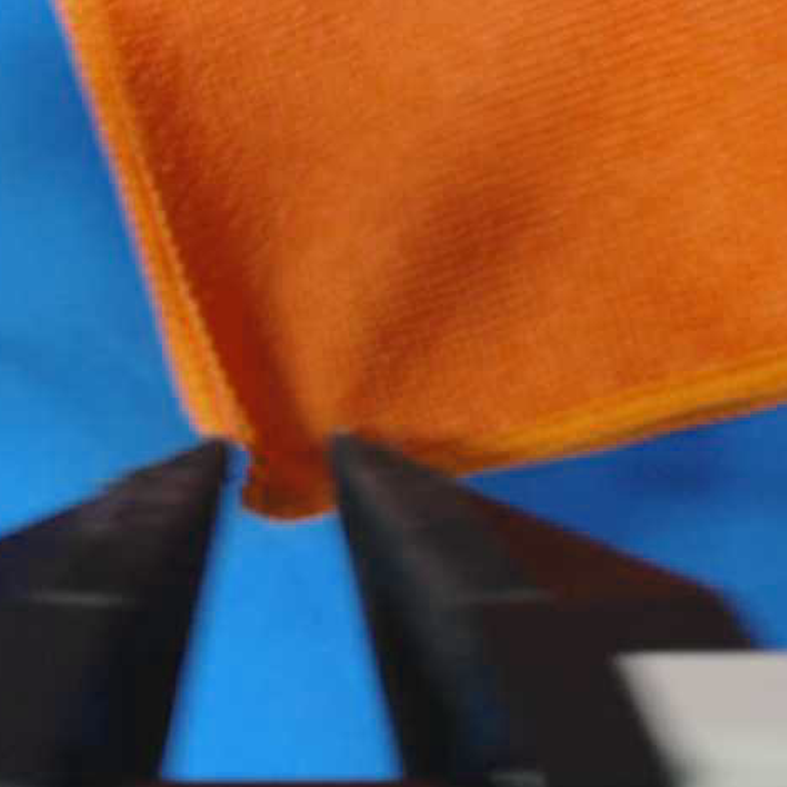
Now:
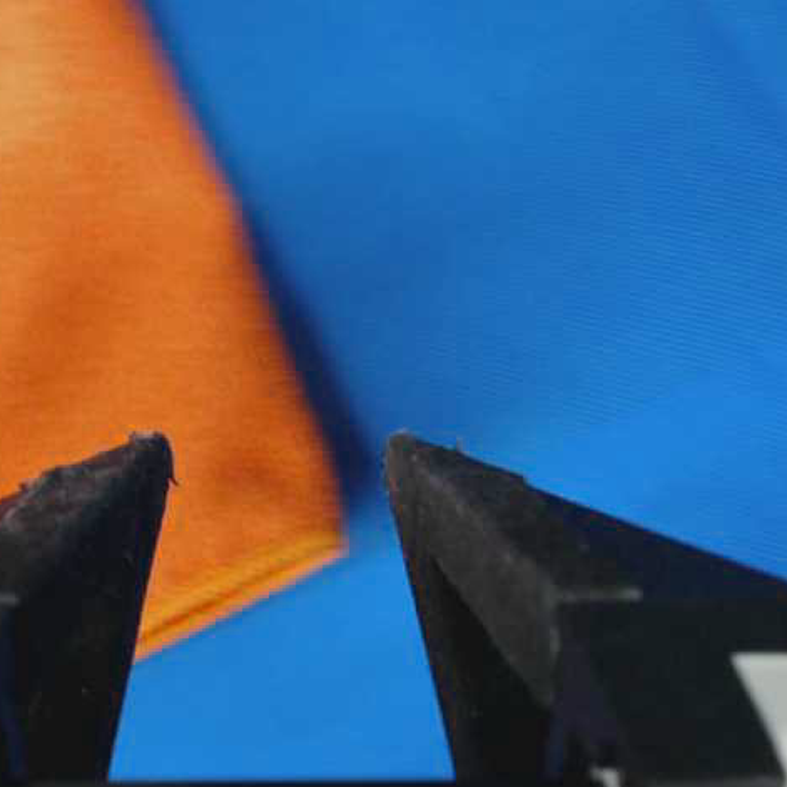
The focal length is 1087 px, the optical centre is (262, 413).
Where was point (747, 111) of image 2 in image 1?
out of view
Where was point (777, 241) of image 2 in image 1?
out of view
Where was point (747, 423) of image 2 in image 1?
out of view
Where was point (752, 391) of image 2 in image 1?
out of view
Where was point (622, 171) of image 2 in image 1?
out of view
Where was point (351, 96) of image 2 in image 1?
out of view
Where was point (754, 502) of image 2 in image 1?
out of view
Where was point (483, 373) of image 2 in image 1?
out of view
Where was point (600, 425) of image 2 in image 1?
out of view
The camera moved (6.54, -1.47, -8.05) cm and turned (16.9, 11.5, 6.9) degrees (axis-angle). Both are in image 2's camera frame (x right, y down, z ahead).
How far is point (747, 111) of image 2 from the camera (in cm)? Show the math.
Same point in image 1: out of view, so can't triangulate
Estimated depth: about 25.4 cm
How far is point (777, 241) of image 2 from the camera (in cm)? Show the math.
Same point in image 1: out of view, so can't triangulate
Estimated depth: about 25.0 cm
